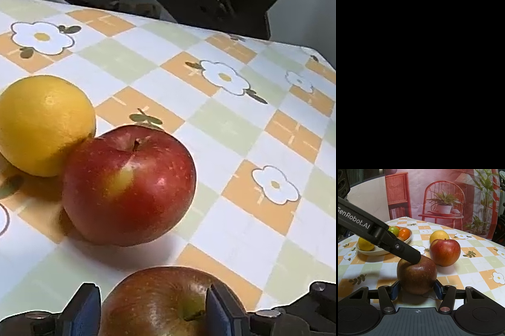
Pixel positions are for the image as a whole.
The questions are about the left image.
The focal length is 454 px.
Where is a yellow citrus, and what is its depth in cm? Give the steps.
Location: (42, 125)
Endpoints: (7, 162), (72, 84)
Apparent size = √((72 − 7)² + (162 − 84)²) = 102 px
Physical size ≈ 5.5 cm
Distance from the camera = focal length × physical size ÷ apparent size = 454 × 5.5 ÷ 102 = 24.5 cm
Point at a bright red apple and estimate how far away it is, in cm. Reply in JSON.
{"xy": [130, 185], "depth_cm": 20.7}
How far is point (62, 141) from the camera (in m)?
0.229
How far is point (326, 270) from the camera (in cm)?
29.8
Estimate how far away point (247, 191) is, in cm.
32.4
